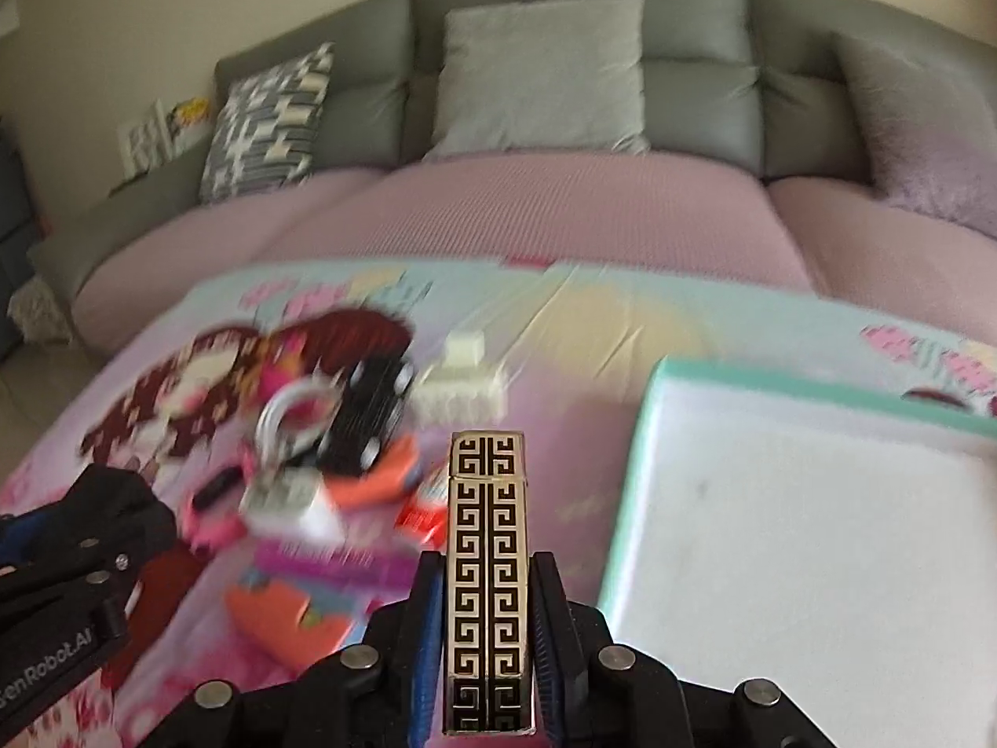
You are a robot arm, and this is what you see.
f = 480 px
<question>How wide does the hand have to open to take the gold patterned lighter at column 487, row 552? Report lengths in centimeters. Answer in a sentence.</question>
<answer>The real-world width of the gold patterned lighter at column 487, row 552 is close to 1.8 cm.</answer>
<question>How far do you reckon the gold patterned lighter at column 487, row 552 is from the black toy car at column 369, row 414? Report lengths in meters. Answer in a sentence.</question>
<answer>Measured in 3D, the distance from the gold patterned lighter at column 487, row 552 to the black toy car at column 369, row 414 is 0.150 m.</answer>
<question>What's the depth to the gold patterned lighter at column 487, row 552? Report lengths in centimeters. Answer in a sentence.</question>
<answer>In camera coordinates, the gold patterned lighter at column 487, row 552 has a depth of 10.8 cm.</answer>
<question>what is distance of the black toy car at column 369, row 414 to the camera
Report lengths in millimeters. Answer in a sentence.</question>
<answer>In camera coordinates, the black toy car at column 369, row 414 has a depth of 241 mm.</answer>
